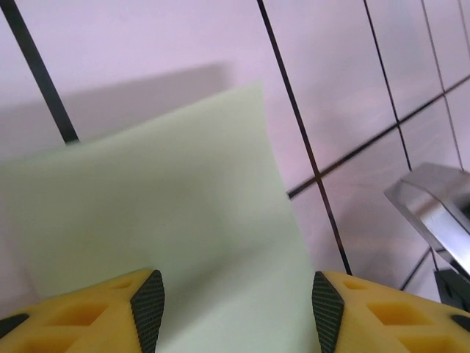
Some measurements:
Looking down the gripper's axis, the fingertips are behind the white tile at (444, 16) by 24.8 cm.
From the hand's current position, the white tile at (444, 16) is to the right.
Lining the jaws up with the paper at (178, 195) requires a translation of 2.1 cm to the left and 2.0 cm up.
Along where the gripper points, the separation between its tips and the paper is 2.3 cm.
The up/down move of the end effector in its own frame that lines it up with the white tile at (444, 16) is 8.8 cm up.
